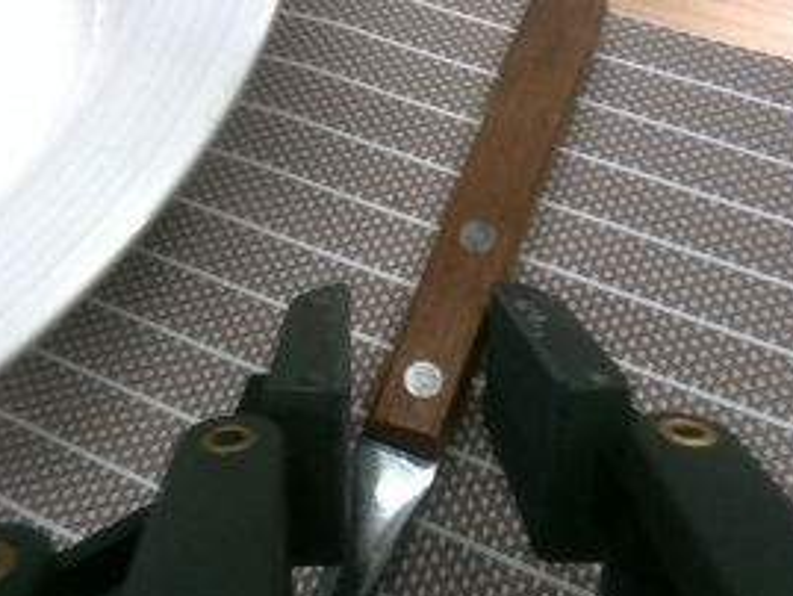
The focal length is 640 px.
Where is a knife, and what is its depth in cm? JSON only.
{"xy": [493, 202], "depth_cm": 10.5}
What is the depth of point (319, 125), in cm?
13.5
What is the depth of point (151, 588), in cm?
5.2
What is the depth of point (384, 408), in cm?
10.6
